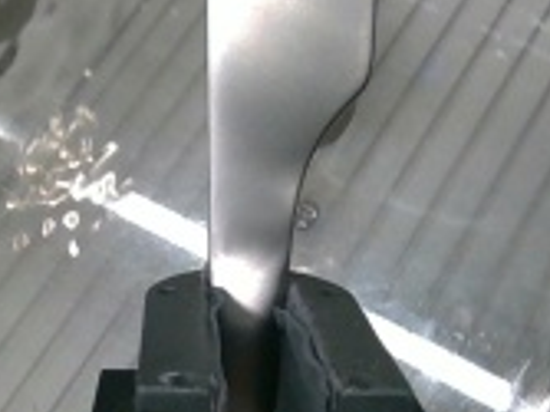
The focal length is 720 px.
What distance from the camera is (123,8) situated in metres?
0.206

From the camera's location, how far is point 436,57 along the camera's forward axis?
0.203 metres

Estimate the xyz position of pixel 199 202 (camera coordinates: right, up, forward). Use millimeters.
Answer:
(-20, 1, 184)

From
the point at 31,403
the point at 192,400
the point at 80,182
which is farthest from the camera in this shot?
the point at 80,182

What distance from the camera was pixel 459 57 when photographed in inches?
7.99

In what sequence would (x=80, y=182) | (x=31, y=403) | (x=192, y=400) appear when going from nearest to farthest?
(x=192, y=400) → (x=31, y=403) → (x=80, y=182)

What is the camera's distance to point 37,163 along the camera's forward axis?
0.189m

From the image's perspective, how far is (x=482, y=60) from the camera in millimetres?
203

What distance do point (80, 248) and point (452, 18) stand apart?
0.118m

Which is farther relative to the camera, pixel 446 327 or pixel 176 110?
pixel 176 110

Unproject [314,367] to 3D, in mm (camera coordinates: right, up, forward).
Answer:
(4, -17, 77)

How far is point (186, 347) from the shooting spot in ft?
0.256

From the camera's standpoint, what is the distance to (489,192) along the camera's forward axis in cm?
18.7

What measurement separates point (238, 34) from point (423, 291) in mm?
106

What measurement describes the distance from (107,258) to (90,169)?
1.03 inches

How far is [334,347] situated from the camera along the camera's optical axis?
0.262 feet

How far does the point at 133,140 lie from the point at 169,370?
0.126m

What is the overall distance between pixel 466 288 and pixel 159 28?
109 millimetres

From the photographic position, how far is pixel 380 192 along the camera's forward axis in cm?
18.6

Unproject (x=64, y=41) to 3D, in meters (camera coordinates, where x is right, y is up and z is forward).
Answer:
(-0.055, 0.043, 0.185)

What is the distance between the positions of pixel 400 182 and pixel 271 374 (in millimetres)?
103

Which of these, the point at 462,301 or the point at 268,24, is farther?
the point at 462,301
